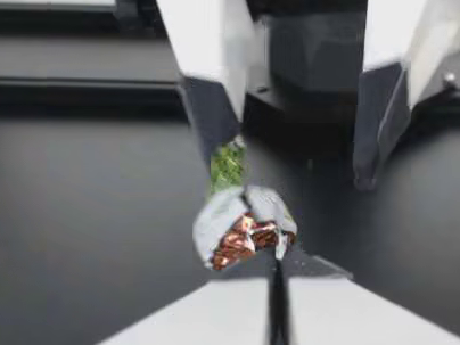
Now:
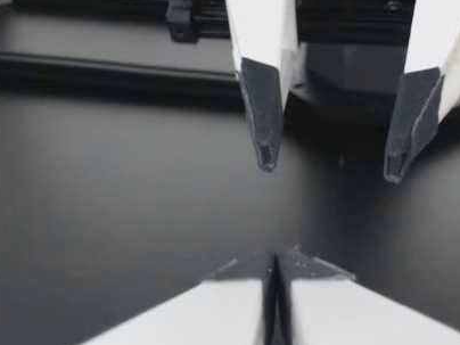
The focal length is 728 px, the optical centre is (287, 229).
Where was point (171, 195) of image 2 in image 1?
[142, 209]
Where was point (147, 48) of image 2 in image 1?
[113, 62]
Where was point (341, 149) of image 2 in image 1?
[312, 151]
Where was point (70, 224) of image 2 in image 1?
[41, 247]
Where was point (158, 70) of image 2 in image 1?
[124, 83]
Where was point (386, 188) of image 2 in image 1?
[359, 187]
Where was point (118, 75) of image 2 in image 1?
[84, 92]
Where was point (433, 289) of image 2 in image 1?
[411, 287]
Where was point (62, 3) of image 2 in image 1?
[25, 23]
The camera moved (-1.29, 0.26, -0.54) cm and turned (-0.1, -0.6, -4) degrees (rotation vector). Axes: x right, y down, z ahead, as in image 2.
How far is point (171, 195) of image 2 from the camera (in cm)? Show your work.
Same point in image 1: (142, 209)
Lens distortion: small
Corrected for the turn = (142, 209) rotated by (0.1, 0.6, 4) degrees = (152, 198)
Shift in x = 152 - 171 = -19 px
Pixels from centre = 152 - 287 = -135 px
Depth = (focal length * move right - pixels from centre * move ahead) / shift = (728 * (-1.29) - (-135) * (-0.54)) / (-19) = (-939.12 - 72.9) / (-19) = -1012.02 / (-19) = 53.3 cm
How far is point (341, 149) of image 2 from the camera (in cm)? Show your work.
Same point in image 1: (312, 151)
Lens distortion: small
Corrected for the turn = (312, 151) rotated by (0.1, 0.6, 4) degrees = (325, 152)
Shift in x = 325 - 341 = -16 px
Pixels from centre = 325 - 287 = 38 px
Depth = (focal length * move right - pixels from centre * move ahead) / shift = (728 * (-1.29) - 38 * (-0.54)) / (-16) = (-939.12 - (-20.52)) / (-16) = -918.6 / (-16) = 57.4 cm
